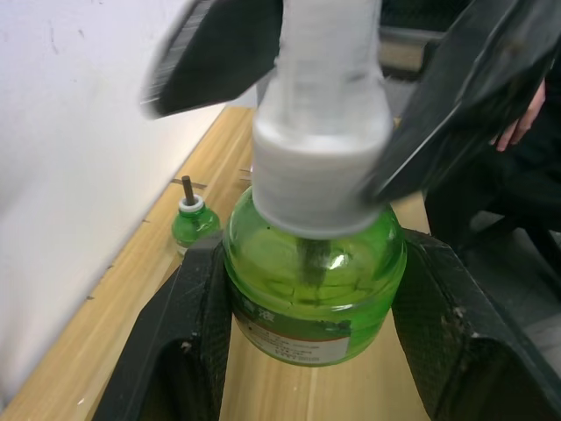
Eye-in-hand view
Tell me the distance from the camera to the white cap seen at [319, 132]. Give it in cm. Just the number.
5.4
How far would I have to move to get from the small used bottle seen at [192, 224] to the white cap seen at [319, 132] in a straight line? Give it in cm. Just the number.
26.5
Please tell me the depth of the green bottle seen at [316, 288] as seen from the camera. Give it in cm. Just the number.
6.5
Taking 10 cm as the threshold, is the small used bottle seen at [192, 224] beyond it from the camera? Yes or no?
yes
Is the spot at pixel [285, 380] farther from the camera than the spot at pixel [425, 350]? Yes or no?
yes
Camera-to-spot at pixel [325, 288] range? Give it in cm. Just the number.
6.5
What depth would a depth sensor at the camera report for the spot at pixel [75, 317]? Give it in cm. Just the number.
27.2
